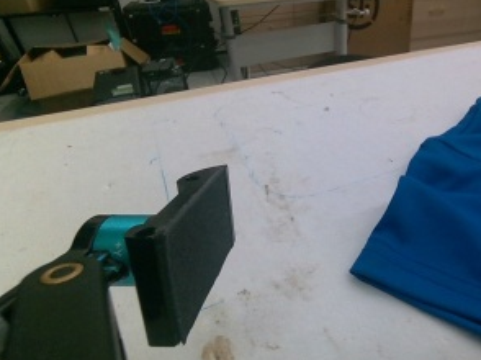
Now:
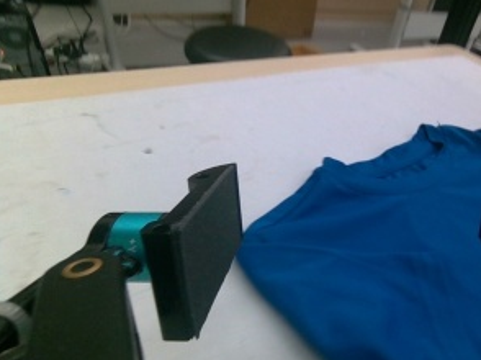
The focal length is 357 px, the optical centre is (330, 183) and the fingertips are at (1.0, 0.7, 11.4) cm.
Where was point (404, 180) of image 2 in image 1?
out of view
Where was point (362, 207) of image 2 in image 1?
out of view
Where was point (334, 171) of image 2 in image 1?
out of view
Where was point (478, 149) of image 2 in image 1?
out of view
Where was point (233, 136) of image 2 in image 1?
[389, 97]
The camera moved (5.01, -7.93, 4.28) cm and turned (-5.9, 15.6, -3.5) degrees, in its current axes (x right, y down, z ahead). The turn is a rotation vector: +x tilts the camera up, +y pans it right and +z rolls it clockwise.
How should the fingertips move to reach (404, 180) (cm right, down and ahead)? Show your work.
In image 1: out of view, so can't triangulate
Estimated depth ≈ 28.2 cm
Right of the camera = (x - centre x) × depth / focal length = (404 - 330) × 28.2 / 357 = 5.8 cm
Down from the camera = (y - centre y) × depth / focal length = (180 - 183) × 28.2 / 357 = -0.2 cm
From the fingertips = (right, down, depth) - fingertips = (5.8, -0.2, 28.2) - (1.0, 0.7, 11.4) = (4.8, -0.9, 16.8) cm
Would closing now pinch that exact spot? no
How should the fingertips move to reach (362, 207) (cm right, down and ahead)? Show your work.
In image 1: out of view, so can't triangulate
Estimated depth ≈ 24.8 cm
Right of the camera = (x - centre x) × depth / focal length = (362 - 330) × 24.8 / 357 = 2.2 cm
Down from the camera = (y - centre y) × depth / focal length = (207 - 183) × 24.8 / 357 = 1.7 cm
From the fingertips = (right, down, depth) - fingertips = (2.2, 1.7, 24.8) - (1.0, 0.7, 11.4) = (1.2, 1.0, 13.4) cm
Would closing now pinch that exact spot? no
